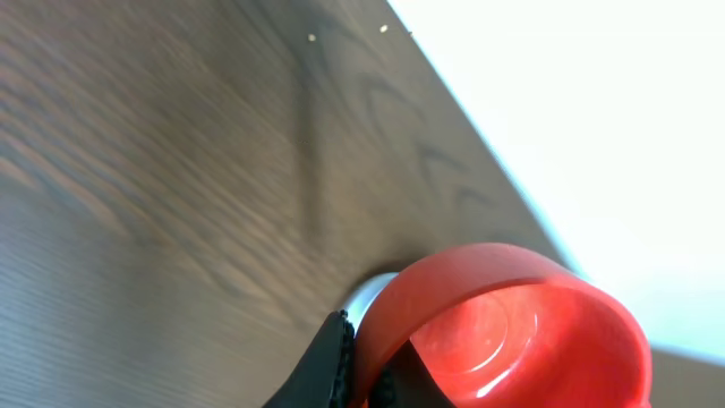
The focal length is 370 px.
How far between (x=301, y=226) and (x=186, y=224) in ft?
0.337

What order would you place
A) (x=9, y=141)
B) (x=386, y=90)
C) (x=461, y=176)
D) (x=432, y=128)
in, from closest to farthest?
(x=9, y=141) → (x=386, y=90) → (x=432, y=128) → (x=461, y=176)

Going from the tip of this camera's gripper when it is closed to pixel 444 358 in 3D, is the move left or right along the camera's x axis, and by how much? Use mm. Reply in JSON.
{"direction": "right", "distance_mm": 25}

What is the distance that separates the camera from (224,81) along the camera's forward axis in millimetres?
303

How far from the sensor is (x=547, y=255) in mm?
679

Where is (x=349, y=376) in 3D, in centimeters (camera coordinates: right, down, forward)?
(-0.3, 3.5, 7.4)

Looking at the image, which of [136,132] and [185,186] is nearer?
[136,132]

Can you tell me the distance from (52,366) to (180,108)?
19.6cm

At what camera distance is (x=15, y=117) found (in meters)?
0.224

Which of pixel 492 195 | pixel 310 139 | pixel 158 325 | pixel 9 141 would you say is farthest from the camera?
pixel 492 195

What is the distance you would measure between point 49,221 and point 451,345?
0.865 feet

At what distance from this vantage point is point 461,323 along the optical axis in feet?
0.356

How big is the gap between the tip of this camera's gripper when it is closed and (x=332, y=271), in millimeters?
284

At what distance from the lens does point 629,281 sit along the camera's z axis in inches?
27.29

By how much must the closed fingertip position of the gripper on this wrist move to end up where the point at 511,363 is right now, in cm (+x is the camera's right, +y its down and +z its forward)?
(4.8, 1.7, 2.2)

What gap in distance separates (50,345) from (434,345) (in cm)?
26.5

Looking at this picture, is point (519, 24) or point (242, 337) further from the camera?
point (519, 24)

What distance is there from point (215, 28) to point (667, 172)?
0.513 metres

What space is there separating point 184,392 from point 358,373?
11.07 inches

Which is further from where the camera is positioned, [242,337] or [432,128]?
[432,128]

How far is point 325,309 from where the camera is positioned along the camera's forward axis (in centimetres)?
37.2

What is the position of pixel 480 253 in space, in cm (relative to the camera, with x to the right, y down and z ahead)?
(2.7, 1.1, 8.5)

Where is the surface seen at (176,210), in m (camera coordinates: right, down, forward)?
(-0.146, 0.005, 0.283)

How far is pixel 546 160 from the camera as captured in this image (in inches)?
20.27

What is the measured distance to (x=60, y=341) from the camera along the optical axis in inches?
9.47

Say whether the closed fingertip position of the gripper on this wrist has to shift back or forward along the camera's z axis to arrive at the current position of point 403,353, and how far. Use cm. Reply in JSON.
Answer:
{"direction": "back", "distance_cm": 2.2}

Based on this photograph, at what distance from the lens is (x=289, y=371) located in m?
0.347
